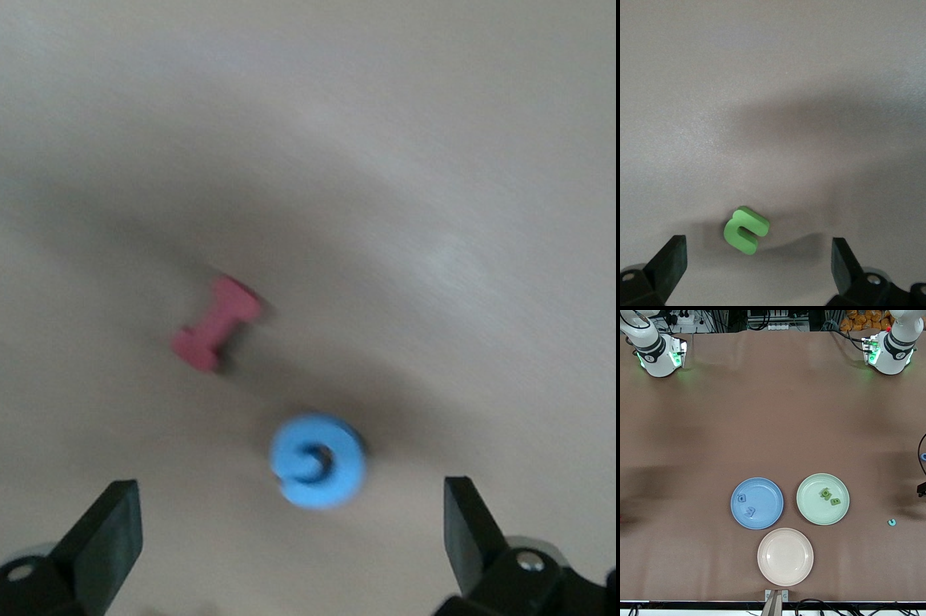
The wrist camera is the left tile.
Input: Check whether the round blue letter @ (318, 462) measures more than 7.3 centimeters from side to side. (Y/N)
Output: N.
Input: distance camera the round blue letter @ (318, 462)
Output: The camera is 18.6 centimeters from the round blue letter @ (318, 462).
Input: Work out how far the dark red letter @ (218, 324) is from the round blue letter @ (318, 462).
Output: roughly 6.1 centimeters
